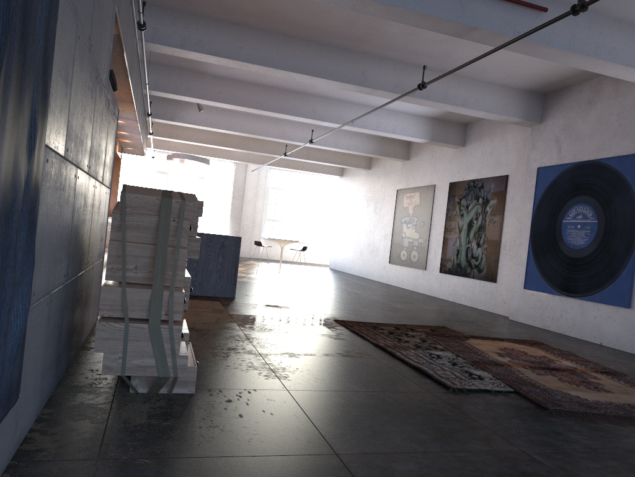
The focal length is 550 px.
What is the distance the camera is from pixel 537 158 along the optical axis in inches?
376

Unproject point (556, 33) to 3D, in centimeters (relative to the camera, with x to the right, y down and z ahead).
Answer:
(241, -243, 614)

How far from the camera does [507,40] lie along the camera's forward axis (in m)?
6.07

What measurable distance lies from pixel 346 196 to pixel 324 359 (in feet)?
50.0

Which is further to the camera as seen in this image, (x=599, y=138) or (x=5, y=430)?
(x=599, y=138)

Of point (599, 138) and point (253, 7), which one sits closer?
point (253, 7)

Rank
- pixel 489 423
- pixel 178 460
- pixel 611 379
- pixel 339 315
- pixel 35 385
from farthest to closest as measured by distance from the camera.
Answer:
pixel 339 315 → pixel 611 379 → pixel 489 423 → pixel 35 385 → pixel 178 460

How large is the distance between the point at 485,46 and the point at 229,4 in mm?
3514

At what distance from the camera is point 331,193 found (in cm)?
2364

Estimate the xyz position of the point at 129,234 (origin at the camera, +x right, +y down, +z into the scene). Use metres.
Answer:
(-1.31, -0.10, 3.41)

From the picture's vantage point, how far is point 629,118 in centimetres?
774

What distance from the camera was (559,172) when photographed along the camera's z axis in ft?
29.5

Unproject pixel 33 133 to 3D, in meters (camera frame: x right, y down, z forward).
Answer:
(-1.07, -0.41, 1.92)

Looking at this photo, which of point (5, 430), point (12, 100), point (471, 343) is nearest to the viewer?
point (12, 100)

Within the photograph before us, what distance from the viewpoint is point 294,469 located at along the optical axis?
2509 millimetres

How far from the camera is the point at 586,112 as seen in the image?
8.53 meters

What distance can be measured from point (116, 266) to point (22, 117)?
1.70m

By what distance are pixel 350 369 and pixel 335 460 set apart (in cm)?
194

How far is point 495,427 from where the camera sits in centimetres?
347

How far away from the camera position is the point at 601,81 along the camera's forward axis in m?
8.31

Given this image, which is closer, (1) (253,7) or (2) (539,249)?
(1) (253,7)

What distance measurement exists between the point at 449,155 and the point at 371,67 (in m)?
4.94

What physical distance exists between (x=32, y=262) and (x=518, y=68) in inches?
312
